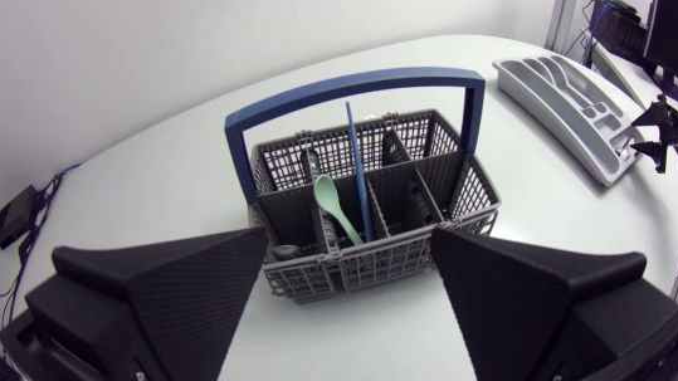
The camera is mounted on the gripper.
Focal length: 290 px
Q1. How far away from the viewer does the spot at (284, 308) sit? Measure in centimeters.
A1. Approximately 30 cm.

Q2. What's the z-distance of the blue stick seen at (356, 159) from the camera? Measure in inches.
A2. 10 in or so.

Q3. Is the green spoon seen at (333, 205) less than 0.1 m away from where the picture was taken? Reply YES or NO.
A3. NO

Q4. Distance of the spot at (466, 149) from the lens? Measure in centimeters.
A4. I'd estimate 26 cm.

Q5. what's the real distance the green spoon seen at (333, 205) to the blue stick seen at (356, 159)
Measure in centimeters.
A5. 5 cm

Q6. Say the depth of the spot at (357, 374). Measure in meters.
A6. Roughly 0.25 m from the viewpoint.

